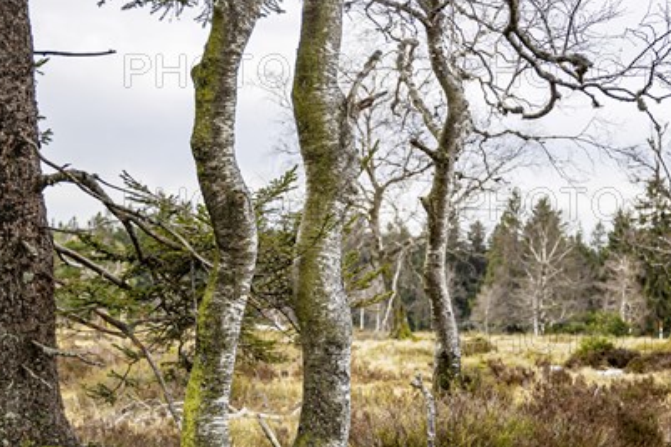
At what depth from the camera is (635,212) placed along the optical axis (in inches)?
1689

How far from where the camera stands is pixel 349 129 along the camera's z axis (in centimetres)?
408

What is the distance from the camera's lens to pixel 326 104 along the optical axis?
13.1 ft

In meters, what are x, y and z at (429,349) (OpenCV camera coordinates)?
(2.57, 3.47, 18.70)

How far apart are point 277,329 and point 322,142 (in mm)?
1239

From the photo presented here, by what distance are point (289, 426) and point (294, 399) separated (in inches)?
88.3

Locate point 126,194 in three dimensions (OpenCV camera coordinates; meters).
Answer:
(-1.23, -0.17, 3.91)

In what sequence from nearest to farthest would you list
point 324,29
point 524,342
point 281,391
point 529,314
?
point 324,29, point 281,391, point 524,342, point 529,314

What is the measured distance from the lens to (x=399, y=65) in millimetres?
10362

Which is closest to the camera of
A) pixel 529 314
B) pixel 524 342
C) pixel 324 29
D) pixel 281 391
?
pixel 324 29

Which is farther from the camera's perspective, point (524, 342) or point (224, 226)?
point (524, 342)

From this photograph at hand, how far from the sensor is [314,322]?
3864 mm

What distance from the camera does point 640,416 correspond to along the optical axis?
764cm

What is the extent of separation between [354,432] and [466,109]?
17.3 feet

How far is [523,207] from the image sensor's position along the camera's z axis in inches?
1921

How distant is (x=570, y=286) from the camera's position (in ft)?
161

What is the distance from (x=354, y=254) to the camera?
15.7 feet

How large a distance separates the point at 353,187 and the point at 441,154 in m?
6.27

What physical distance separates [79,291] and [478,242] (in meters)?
59.7

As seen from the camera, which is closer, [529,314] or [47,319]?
[47,319]

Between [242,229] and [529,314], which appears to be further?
[529,314]

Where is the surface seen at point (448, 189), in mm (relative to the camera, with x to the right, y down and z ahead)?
(1682, -508, 10356)

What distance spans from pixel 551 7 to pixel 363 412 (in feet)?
15.5
